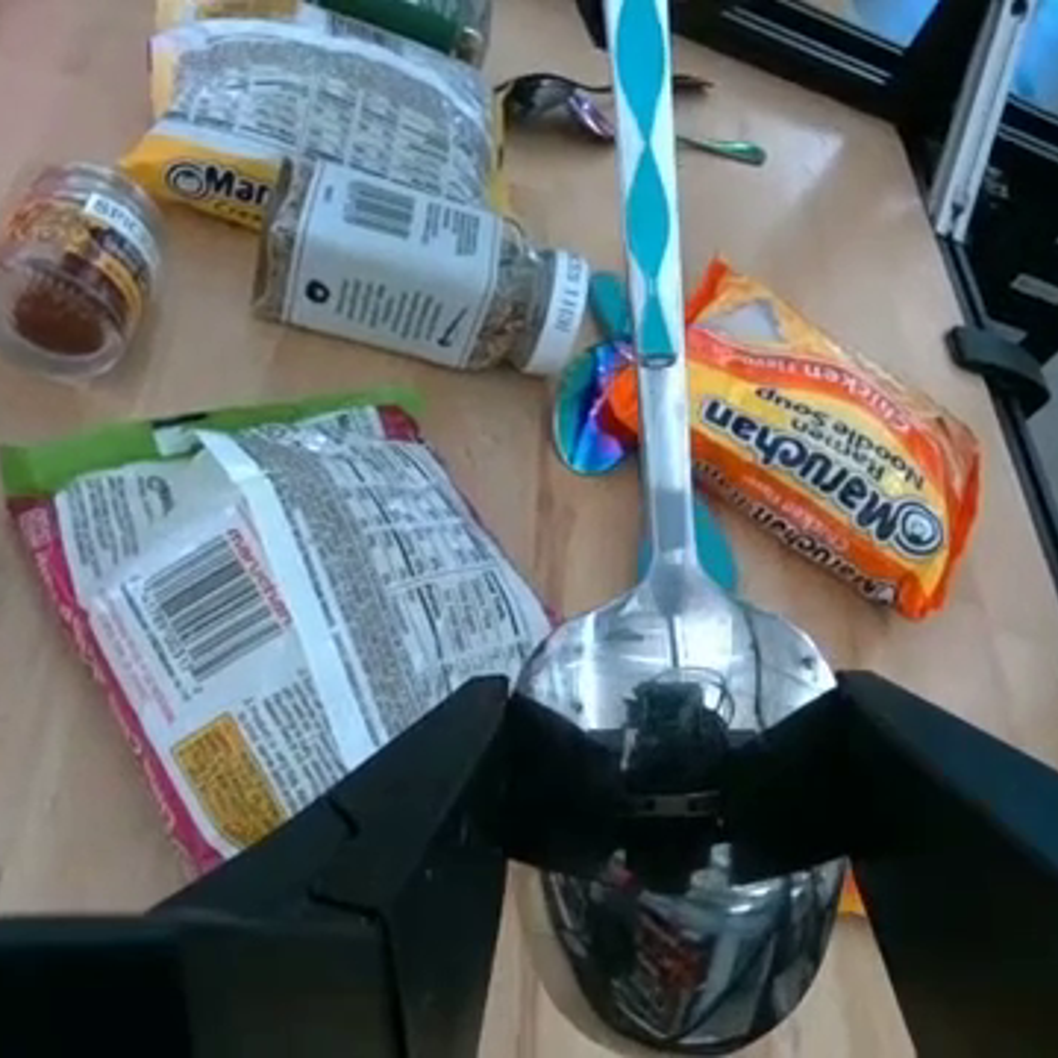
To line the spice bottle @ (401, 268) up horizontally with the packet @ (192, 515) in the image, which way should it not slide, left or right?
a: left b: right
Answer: b: right
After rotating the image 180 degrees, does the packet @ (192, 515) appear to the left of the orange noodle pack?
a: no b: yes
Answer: a: no
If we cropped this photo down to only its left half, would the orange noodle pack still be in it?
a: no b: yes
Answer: a: no
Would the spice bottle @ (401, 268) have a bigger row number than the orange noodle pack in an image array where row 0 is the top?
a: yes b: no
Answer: b: no
